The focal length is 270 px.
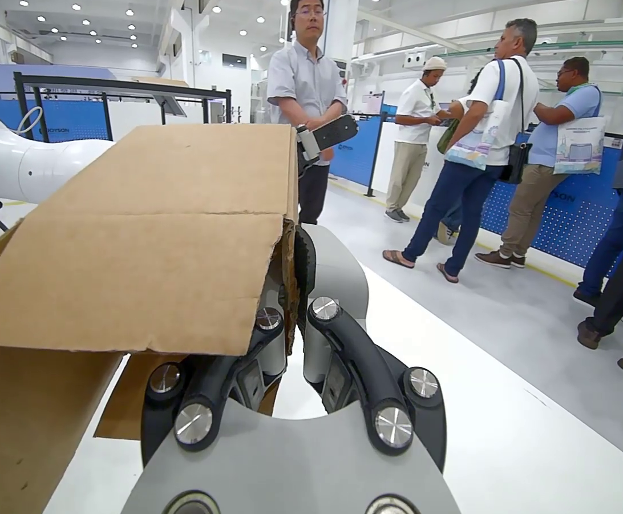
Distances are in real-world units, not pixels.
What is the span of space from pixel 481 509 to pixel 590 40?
5399 mm

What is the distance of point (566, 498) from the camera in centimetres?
25.8

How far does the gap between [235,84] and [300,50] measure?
15.704 feet

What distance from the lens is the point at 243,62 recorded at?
16.653 feet

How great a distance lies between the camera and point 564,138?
5.401ft

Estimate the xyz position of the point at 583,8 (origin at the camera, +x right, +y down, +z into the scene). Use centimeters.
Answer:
(351.6, -317.7, 294.3)

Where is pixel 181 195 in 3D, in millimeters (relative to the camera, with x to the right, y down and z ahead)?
(-40, -18, 83)

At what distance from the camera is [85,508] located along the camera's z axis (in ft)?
0.735

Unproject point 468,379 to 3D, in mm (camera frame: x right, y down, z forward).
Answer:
(217, 172, 391)

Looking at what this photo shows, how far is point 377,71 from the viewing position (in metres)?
5.171

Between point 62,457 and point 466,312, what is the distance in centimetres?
190.7

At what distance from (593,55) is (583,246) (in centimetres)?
312.3

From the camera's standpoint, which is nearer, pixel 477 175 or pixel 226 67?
pixel 477 175

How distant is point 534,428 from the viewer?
1.079 ft

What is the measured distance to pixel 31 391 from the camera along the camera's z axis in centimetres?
8.2

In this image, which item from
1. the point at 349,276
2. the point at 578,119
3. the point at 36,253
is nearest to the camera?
the point at 36,253

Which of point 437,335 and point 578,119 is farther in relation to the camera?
point 578,119

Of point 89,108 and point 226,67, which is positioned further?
point 226,67

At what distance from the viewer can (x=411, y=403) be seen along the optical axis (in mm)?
70

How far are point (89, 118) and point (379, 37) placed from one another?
5.299m

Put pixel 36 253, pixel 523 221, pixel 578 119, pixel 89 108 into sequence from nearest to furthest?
pixel 36 253 → pixel 578 119 → pixel 523 221 → pixel 89 108

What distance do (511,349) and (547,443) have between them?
137.4cm

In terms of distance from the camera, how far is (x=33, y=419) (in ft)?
0.271
